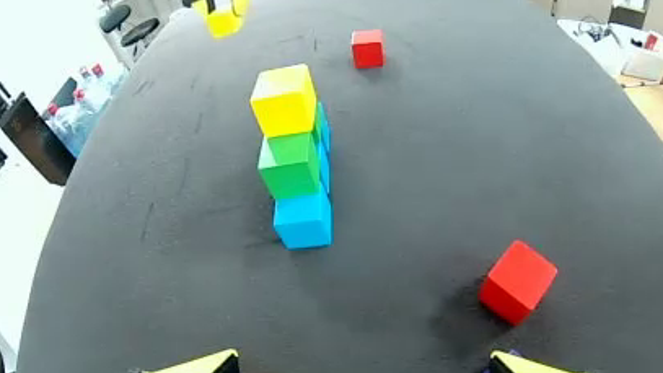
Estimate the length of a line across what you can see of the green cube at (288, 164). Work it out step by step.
Physical size: about 3.6 cm
Endpoints: (284, 137), (293, 197)
Size in the image = sqrt((293 - 284)^2 + (197 - 137)^2) = 61 px
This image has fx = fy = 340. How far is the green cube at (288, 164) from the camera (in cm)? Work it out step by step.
Depth = focal length * physical size / size in the image = 340 * 3.6 / 61 = 20.1 cm
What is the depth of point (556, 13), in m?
1.432
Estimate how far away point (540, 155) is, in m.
0.243
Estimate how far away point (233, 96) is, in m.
0.335
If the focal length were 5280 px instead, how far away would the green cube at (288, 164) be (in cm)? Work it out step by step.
Depth = focal length * physical size / size in the image = 5280 * 3.6 / 61 = 311.6 cm
